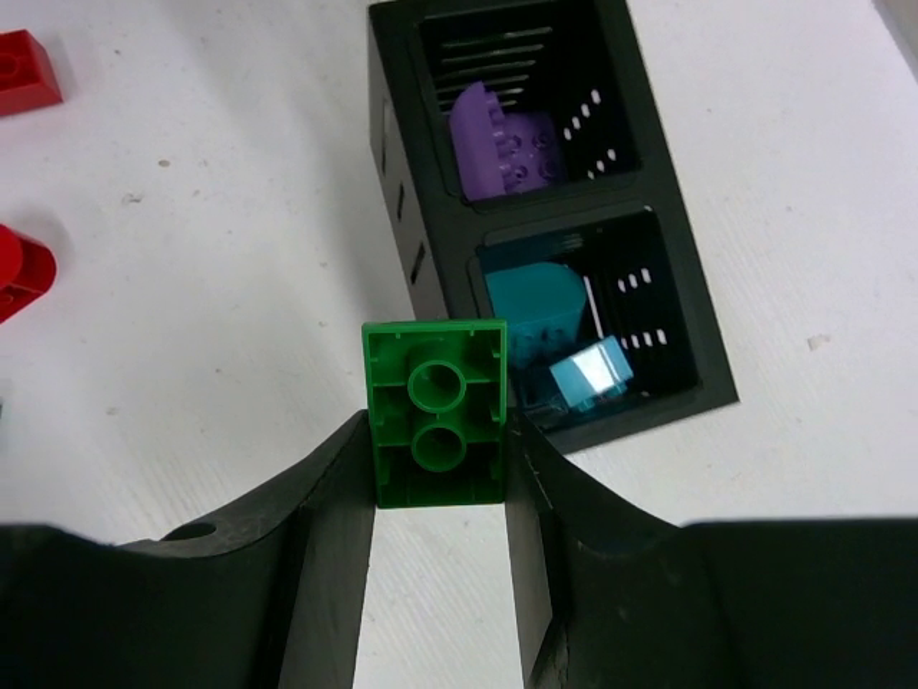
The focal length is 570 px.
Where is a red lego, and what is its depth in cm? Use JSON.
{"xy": [30, 86], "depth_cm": 29.6}
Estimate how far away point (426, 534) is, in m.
0.333
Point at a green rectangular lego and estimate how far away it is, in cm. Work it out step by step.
Pixel: (435, 373)
Opposite edges: (370, 415), (505, 410)
Size in the image = √((505 - 370)² + (415 - 410)²) = 135 px
Real size ≈ 3.2 cm
Distance = focal length × real size / size in the image = 570 × 3.2 / 135 = 13.5 cm
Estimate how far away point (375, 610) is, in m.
0.325
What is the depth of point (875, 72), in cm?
40.7
